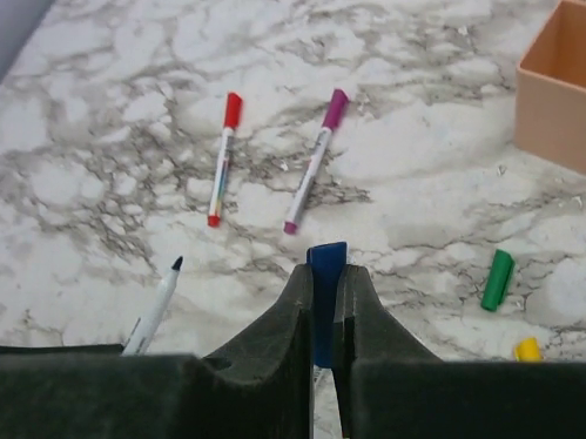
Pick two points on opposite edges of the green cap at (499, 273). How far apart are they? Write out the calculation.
True size: about 4.1 cm
Opposite edges: (489, 310), (506, 253)
Size in the image = sqrt((506 - 489)^2 + (310 - 253)^2) = 59 px
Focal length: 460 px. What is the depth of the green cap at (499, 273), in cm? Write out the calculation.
Distance from the camera = focal length * true size / size in the image = 460 * 4.1 / 59 = 32.0 cm
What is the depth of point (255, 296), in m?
0.37
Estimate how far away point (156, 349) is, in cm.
37.2
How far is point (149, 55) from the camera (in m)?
0.54
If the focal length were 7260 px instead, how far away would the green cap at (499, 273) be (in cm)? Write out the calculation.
Distance from the camera = focal length * true size / size in the image = 7260 * 4.1 / 59 = 504.5 cm
